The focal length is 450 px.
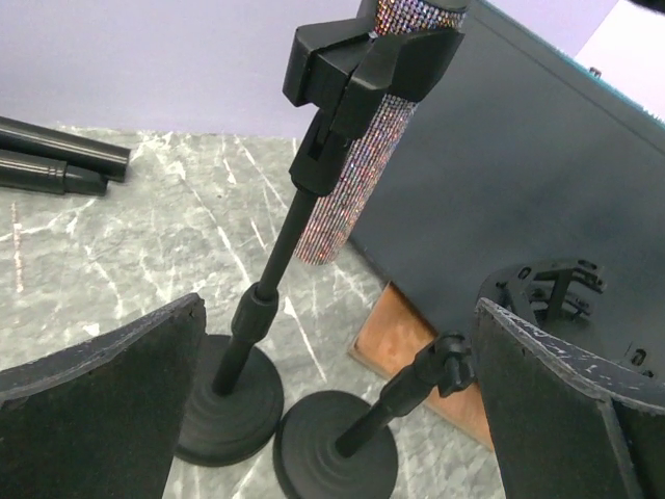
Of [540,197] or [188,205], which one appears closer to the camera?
[540,197]

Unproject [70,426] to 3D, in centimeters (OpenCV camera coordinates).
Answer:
(-4.6, 3.1, 8.1)

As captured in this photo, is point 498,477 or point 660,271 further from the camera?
point 498,477

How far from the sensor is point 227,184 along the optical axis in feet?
1.82

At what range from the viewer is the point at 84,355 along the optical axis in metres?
0.10

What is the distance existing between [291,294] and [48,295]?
216 mm

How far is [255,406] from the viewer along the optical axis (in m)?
0.37

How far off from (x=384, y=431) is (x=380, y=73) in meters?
0.33

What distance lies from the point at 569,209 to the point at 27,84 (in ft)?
1.84

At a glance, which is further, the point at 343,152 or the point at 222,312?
the point at 222,312

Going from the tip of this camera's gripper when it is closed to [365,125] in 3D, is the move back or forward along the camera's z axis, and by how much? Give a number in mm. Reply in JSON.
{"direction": "forward", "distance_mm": 20}

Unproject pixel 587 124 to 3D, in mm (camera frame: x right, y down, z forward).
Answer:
(245, -120, 416)

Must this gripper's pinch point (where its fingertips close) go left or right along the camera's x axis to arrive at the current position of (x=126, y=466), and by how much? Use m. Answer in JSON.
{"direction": "left", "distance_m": 0.047}

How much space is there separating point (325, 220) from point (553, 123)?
0.949 ft

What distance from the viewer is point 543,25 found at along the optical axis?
0.72 metres

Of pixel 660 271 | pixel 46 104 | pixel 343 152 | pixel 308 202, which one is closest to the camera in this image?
pixel 343 152

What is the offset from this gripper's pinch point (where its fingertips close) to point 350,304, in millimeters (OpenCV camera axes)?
(19, 43, 352)

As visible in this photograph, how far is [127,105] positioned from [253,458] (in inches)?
16.51

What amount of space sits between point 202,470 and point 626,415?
0.34 metres

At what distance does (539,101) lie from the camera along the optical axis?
439mm

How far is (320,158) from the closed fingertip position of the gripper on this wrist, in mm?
80

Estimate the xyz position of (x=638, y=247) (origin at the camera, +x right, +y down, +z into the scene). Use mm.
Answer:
(277, -1, 388)

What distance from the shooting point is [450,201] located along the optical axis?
1.574 feet

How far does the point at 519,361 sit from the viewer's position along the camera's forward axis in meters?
0.10

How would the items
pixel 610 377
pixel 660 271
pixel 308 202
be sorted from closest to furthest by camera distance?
pixel 610 377, pixel 308 202, pixel 660 271

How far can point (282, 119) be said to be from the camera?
647mm

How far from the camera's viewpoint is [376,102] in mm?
162
